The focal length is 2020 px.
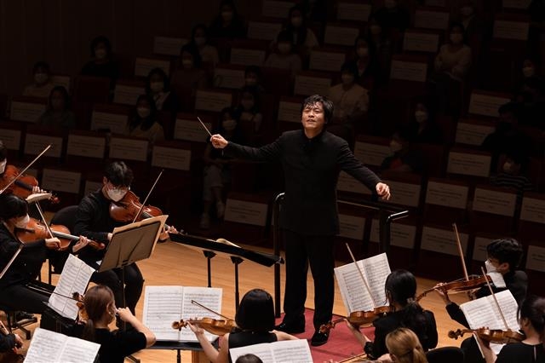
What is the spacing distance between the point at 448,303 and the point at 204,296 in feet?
3.52

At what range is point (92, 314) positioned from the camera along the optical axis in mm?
7598

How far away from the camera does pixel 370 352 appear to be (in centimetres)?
809

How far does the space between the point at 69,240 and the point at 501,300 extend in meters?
2.61

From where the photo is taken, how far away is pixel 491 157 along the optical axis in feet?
47.1

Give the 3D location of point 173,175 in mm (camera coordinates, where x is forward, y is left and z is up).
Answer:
(15547, 765, 43)

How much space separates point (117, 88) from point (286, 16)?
9.82 ft

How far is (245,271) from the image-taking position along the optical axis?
44.4ft

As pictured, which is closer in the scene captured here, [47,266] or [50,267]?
[50,267]

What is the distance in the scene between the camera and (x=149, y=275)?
513 inches

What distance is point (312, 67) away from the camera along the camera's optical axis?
57.0 feet

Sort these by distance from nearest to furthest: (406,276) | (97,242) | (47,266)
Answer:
(406,276)
(97,242)
(47,266)

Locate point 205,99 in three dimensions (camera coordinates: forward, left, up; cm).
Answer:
(1653, 55, 67)

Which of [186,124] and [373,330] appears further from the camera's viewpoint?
[186,124]

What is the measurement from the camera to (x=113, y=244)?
8.70 m

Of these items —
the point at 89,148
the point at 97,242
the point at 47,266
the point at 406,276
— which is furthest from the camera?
the point at 89,148

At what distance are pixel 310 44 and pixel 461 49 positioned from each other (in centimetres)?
180

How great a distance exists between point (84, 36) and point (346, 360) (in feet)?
36.3

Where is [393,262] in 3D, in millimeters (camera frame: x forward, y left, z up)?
(13953, -840, -557)

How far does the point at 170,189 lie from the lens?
1534cm

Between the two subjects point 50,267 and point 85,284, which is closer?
point 85,284

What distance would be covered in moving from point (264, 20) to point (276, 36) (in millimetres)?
349

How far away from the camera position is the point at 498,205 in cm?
1359
